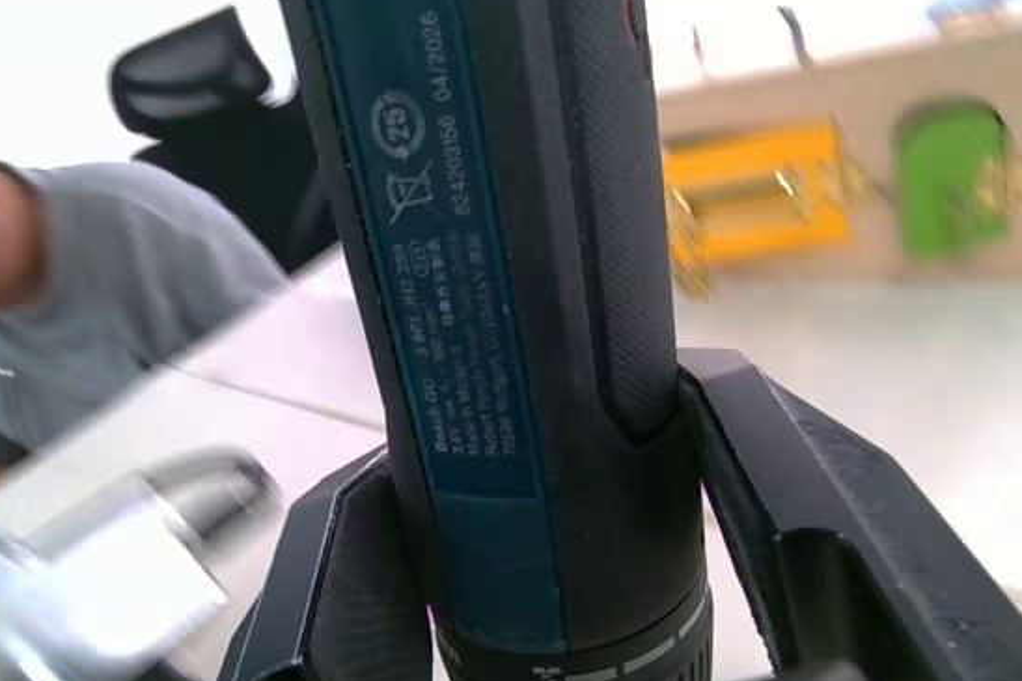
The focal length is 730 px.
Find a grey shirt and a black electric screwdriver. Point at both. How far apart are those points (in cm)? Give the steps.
Grey shirt: pixel (151, 267), depth ~ 87.8 cm
Black electric screwdriver: pixel (474, 77), depth ~ 5.9 cm
Offset across the image ~ 42.8 cm
Depth offset = 87.8 - 5.9 = 81.9 cm
Straight-line distance = sqrt(offset across the image**2 + depth offset**2) = sqrt(42.8**2 + 81.9**2) = 92.4 cm
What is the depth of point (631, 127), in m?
0.066
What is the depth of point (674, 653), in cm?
8.6
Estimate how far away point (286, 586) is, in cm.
6.7
